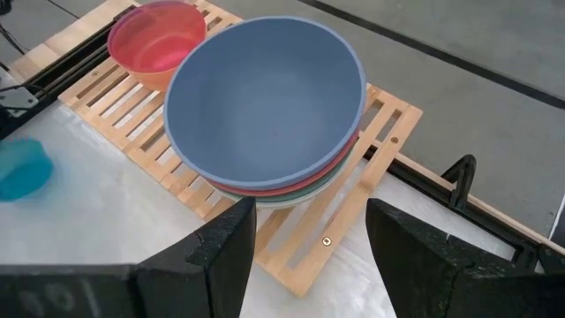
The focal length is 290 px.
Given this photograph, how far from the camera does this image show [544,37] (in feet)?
5.600

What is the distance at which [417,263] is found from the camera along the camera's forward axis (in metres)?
0.073

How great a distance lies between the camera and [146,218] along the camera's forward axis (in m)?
0.484

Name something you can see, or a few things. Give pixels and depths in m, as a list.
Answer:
- blue bowl (264, 97): 0.270 m

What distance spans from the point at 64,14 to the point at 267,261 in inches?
95.30

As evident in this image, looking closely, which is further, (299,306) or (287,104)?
(299,306)

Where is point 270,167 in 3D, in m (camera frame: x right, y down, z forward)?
(-0.013, 0.005, 0.248)

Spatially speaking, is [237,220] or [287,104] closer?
[237,220]

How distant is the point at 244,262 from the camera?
0.090 m

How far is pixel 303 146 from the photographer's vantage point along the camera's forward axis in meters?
0.251

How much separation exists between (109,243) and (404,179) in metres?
0.502

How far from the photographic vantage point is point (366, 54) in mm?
1726

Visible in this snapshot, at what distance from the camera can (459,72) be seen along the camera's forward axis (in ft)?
5.325

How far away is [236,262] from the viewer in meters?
0.080

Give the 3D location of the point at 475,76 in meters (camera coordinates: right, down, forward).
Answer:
(1.064, -0.476, 1.606)

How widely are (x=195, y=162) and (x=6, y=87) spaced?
0.646 metres

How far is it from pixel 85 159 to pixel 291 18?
50.2 centimetres
